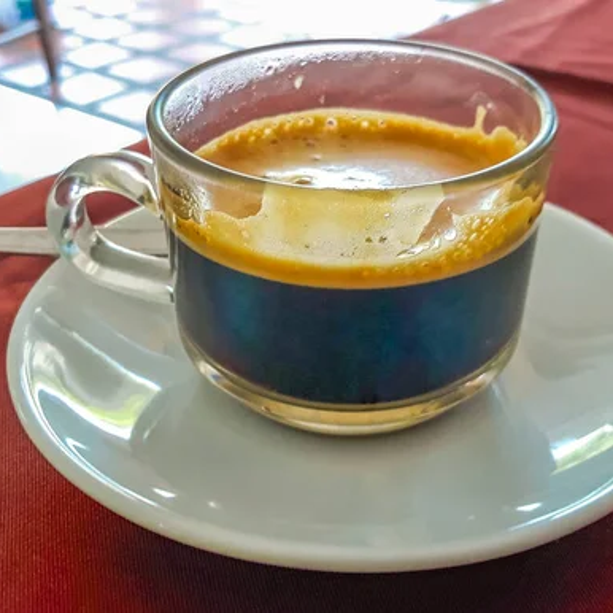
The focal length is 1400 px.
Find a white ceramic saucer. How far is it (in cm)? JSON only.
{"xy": [375, 486], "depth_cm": 27.5}
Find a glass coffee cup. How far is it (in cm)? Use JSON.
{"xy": [332, 240], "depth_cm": 26.8}
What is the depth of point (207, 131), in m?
0.333
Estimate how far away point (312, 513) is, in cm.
26.6
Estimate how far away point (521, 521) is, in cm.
26.0
